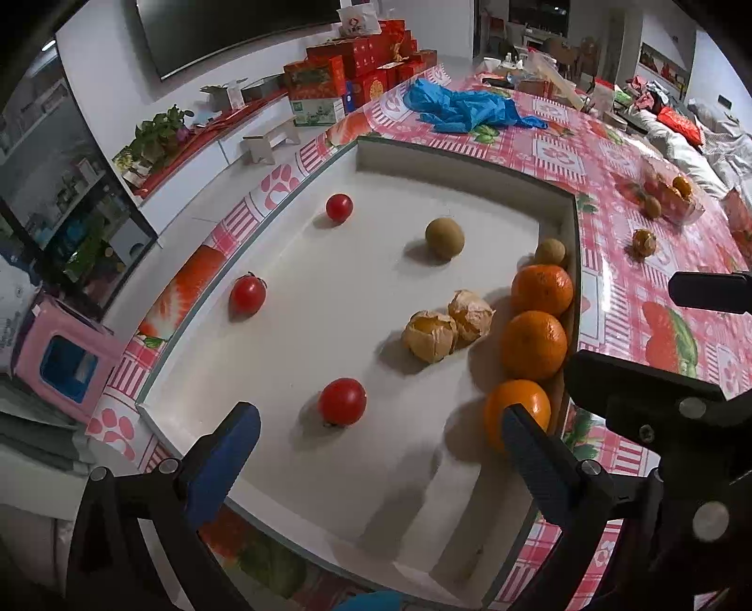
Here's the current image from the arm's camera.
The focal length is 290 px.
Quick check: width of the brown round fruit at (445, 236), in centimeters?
2.8

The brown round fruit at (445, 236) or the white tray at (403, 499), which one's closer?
white tray

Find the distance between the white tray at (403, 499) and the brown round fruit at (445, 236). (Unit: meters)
0.160

